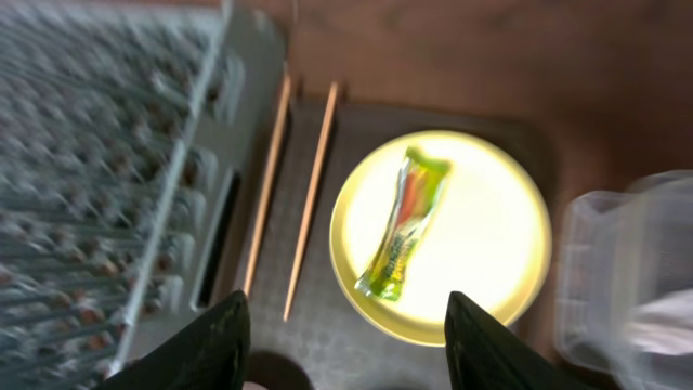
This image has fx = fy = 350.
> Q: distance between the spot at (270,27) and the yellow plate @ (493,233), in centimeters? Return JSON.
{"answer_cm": 31.2}
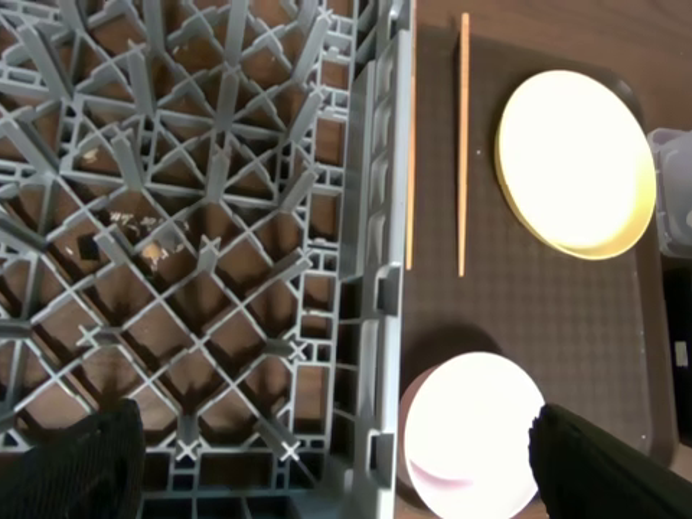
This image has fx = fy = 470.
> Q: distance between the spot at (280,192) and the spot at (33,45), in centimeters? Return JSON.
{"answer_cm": 17.3}
